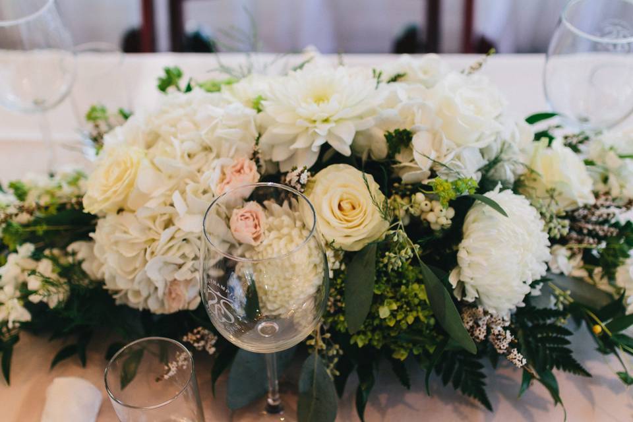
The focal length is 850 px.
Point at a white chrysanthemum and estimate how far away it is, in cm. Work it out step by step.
Pixel: (500, 252)
Opposite edges: (486, 308), (516, 194)
Span in the image = √((516 - 486)² + (308 - 194)²) = 118 px
Physical span ≈ 8.0 cm
Distance = focal length · physical span / span in the image = 850 · 8.0 / 118 = 57.6 cm
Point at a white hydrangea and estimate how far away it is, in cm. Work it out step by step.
Pixel: (167, 196)
Opposite edges: (125, 303), (206, 93)
Span in the image = √((206 - 125)² + (303 - 93)²) = 225 px
Physical span ≈ 16.3 cm
Distance = focal length · physical span / span in the image = 850 · 16.3 / 225 = 61.6 cm
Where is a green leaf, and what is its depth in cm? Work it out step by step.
Pixel: (446, 310)
Opposite edges: (421, 261), (471, 352)
Span in the image = √((471 - 421)² + (352 - 261)²) = 104 px
Physical span ≈ 6.9 cm
Distance = focal length · physical span / span in the image = 850 · 6.9 / 104 = 56.4 cm
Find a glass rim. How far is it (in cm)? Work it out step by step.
Pixel: (257, 186)
Opposite edges: (203, 233), (315, 211)
Span in the image = √((315 - 203)² + (233 - 211)²) = 114 px
Physical span ≈ 7.0 cm
Distance = focal length · physical span / span in the image = 850 · 7.0 / 114 = 52.2 cm
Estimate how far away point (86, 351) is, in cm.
66.1
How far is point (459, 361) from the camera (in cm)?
61.3
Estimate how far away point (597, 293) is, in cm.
65.9
